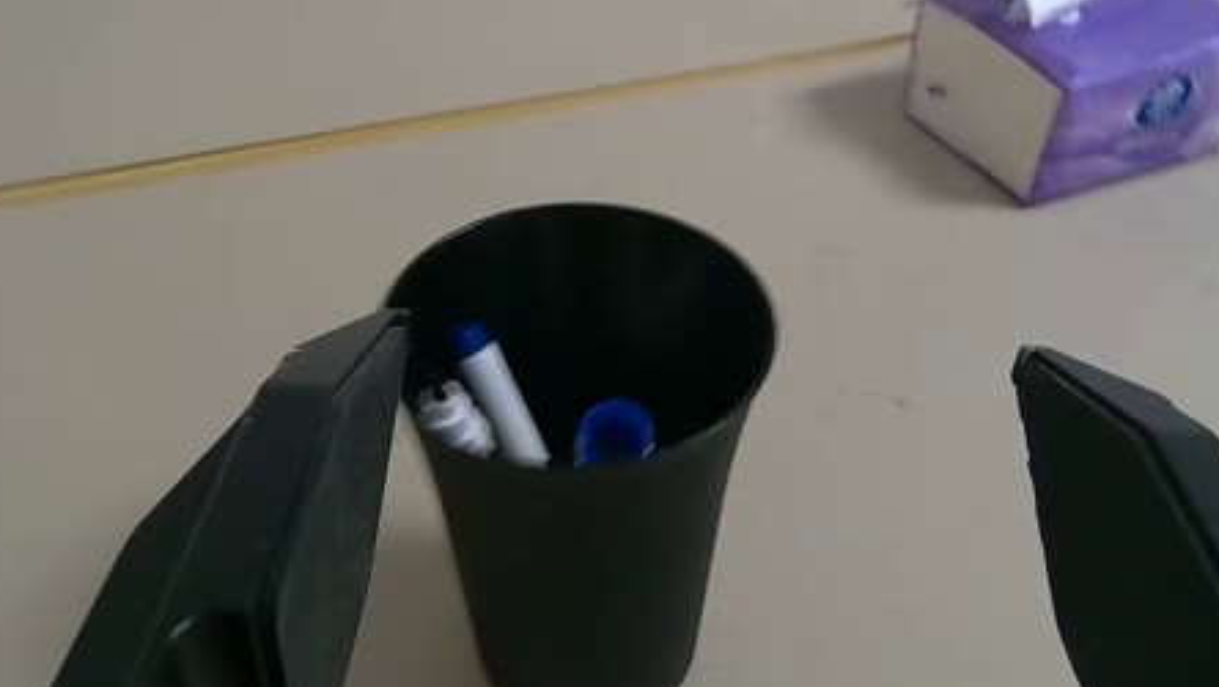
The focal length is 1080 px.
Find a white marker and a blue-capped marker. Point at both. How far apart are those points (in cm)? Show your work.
White marker: at (487, 375), depth ≈ 22.3 cm
Blue-capped marker: at (613, 432), depth ≈ 24.2 cm
Difference across the image ≈ 2.9 cm
Depth difference = 24.2 - 22.3 = 1.9 cm
Total distance = √(difference across the image² + depth difference²) = √(2.9² + 1.9²) = 3.5 cm
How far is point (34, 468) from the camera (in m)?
0.340
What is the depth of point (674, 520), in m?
0.207
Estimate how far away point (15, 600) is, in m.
0.303
